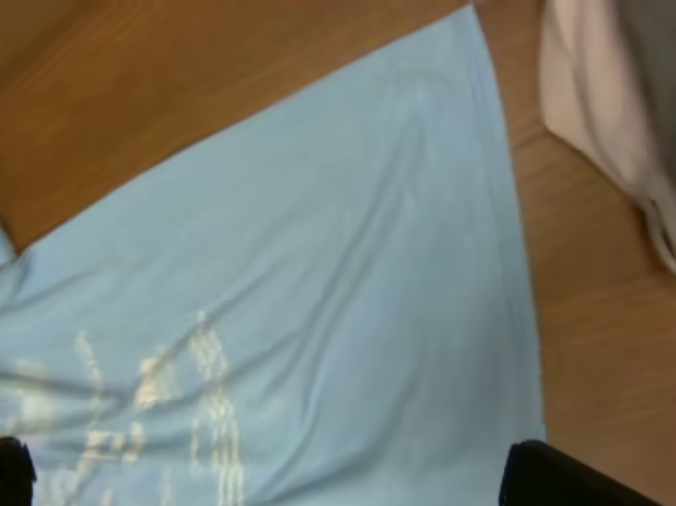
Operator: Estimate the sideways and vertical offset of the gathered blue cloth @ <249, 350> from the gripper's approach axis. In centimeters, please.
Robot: Left: 1.7 cm; down: 15.2 cm.
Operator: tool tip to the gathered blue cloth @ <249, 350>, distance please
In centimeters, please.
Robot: Around 31.8 cm.
